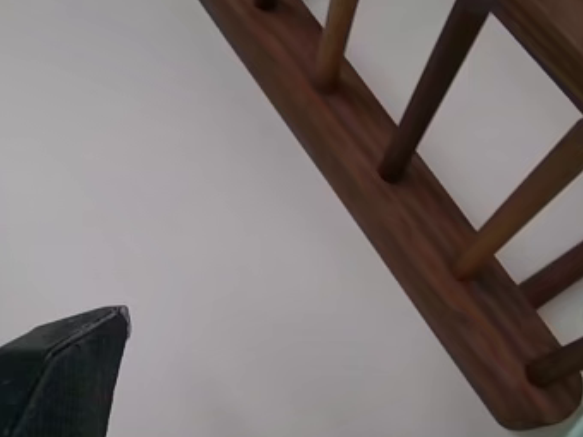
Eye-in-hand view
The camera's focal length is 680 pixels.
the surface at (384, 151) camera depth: 21.3 centimeters.
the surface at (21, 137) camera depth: 22.6 centimeters.
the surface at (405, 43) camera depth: 25.5 centimeters.
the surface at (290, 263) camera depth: 21.9 centimeters.
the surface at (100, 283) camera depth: 21.0 centimeters.
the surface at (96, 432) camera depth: 8.9 centimeters.
